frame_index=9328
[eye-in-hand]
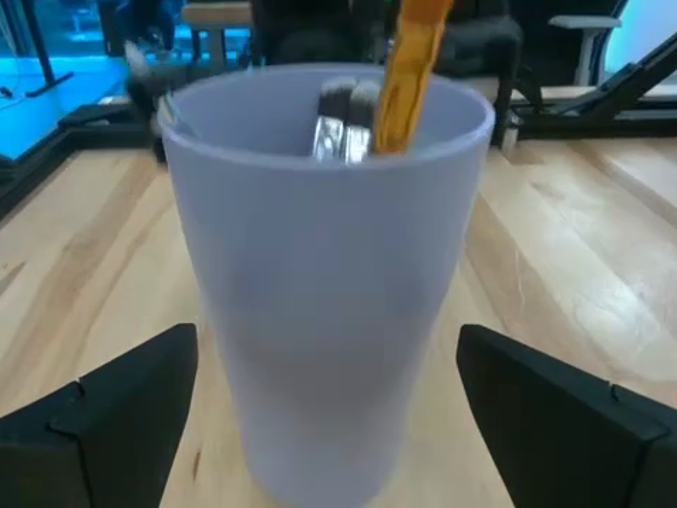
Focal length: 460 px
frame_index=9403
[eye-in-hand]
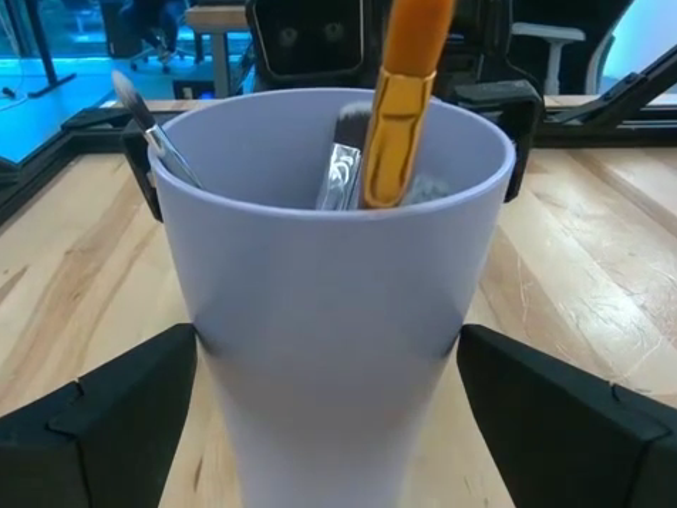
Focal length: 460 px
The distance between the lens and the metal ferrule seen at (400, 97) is 3.4 inches.
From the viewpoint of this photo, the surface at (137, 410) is 2.7 inches away.
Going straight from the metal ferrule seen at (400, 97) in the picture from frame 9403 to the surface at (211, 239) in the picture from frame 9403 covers 1.7 inches.
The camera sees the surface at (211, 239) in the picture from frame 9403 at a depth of 3.2 inches.
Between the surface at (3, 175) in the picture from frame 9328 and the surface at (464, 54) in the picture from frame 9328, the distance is 13.4 inches.
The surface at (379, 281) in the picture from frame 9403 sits 3.2 inches from the camera.
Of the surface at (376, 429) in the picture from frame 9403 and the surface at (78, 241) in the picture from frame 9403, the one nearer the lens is the surface at (376, 429) in the picture from frame 9403.
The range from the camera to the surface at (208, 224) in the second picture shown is 3.1 inches.
